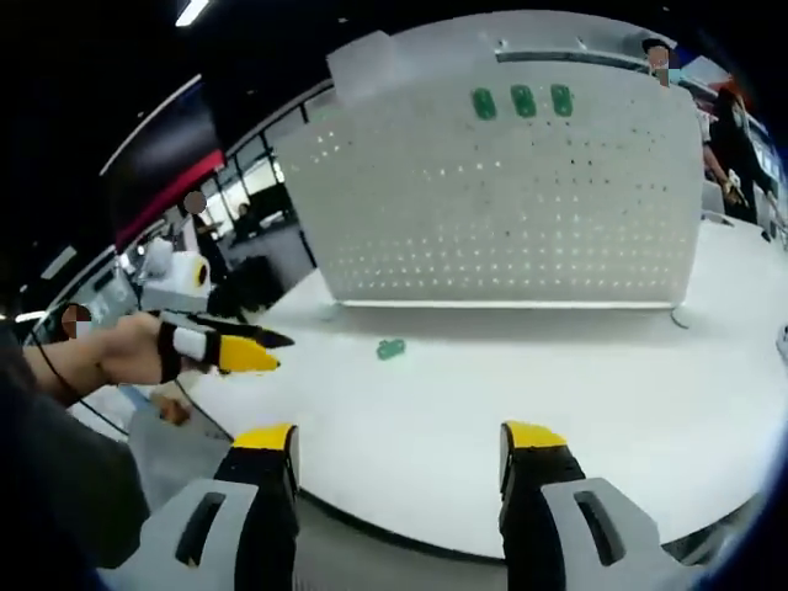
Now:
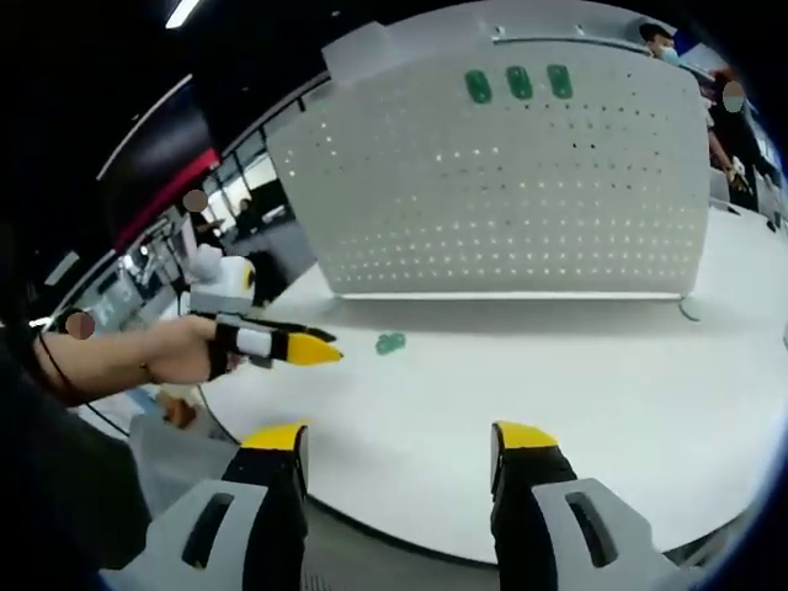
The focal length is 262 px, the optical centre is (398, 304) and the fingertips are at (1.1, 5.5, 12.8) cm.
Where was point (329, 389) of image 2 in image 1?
[330, 392]
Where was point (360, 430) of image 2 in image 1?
[362, 432]
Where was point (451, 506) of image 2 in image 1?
[454, 505]
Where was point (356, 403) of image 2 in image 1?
[358, 406]
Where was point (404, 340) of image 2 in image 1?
[404, 346]
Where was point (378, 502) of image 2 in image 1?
[381, 502]
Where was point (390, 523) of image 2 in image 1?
[394, 522]
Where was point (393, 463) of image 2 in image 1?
[396, 464]
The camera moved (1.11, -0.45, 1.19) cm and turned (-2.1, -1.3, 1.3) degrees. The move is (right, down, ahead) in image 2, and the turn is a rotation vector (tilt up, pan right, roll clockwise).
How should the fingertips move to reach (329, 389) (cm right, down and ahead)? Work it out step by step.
Same point in image 1: (330, 392)
Lens distortion: small
With the camera's turn undone = (330, 392) rotated by (2.1, 1.3, -1.3) degrees = (339, 382)
Shift in x = 339 - 329 = 10 px
Pixels from centre = 339 - 398 = -59 px
Depth = (focal length * move right - pixels from centre * move ahead) / shift = (262 * 1.11 - (-59) * 1.19) / 10 = (290.82 - (-70.21)) / 10 = 361.03 / 10 = 36.1 cm
Right of the camera ~ -10.2 cm
Down from the camera ~ 12.5 cm
Offset = (right, down, depth) - fingertips = (-10.2, 12.5, 36.1) - (1.1, 5.5, 12.8) = (-11.3, 7.0, 23.3) cm
Is that point where the fingertips would close? no
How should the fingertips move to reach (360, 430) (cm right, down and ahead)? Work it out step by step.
Same point in image 1: (362, 432)
Lens distortion: too large to triangulate
Depth by eye ~ 28.3 cm
Right of the camera ~ -4.6 cm
Down from the camera ~ 15.0 cm
Offset = (right, down, depth) - fingertips = (-4.6, 15.0, 28.3) - (1.1, 5.5, 12.8) = (-5.7, 9.5, 15.5) cm
Is that point where the fingertips would close? no
